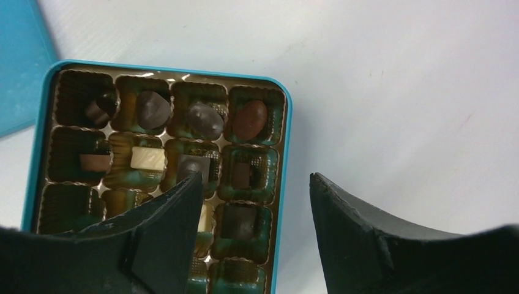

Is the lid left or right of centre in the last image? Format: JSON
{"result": "left"}
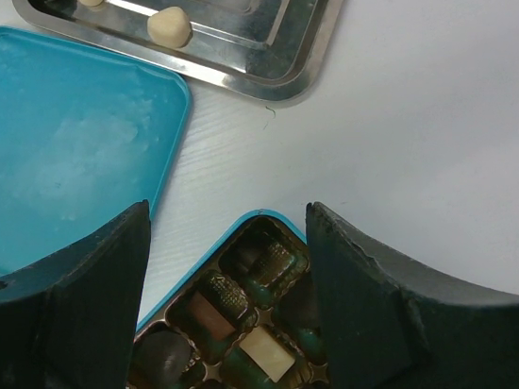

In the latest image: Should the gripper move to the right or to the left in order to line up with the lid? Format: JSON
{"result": "left"}
